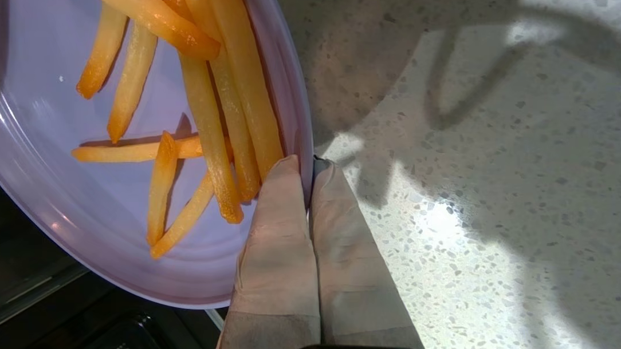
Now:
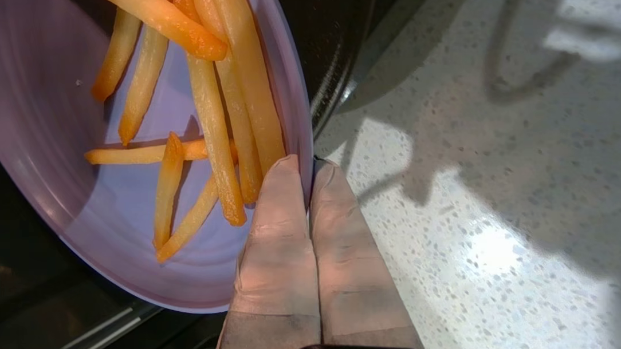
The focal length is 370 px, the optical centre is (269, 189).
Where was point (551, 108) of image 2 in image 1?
[435, 44]
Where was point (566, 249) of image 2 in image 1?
[455, 192]
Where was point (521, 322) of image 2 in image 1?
[420, 271]
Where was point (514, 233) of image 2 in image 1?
[409, 180]
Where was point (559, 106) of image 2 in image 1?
[442, 41]
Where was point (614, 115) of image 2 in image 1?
[490, 48]
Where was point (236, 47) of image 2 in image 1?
moved
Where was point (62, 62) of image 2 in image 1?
out of view
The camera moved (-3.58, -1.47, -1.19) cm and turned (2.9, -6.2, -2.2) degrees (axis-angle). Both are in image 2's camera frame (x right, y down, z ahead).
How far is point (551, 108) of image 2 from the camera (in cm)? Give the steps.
Match in image 1: (435, 44)
Lens distortion: small
Without the rotation = (435, 44) rotated by (-2.9, 6.2, 2.2) degrees = (488, 65)
Shift in x = 488 − 551 = -63 px
Pixels from centre = 488 − 269 = 219 px
Depth = (focal length × move right − pixels from centre × move ahead) / shift = (370 × (-3.58) − 219 × (-1.19)) / (-63) = (-1324.6 − (-260.61)) / (-63) = -1063.99 / (-63) = 16.9 cm
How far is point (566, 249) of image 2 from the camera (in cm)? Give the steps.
Match in image 1: (455, 192)
Lens distortion: small
Without the rotation = (455, 192) rotated by (-2.9, 6.2, 2.2) degrees = (508, 220)
Shift in x = 508 − 566 = -58 px
Pixels from centre = 508 − 269 = 239 px
Depth = (focal length × move right − pixels from centre × move ahead) / shift = (370 × (-3.58) − 239 × (-1.19)) / (-58) = (-1324.6 − (-284.41)) / (-58) = -1040.19 / (-58) = 17.9 cm
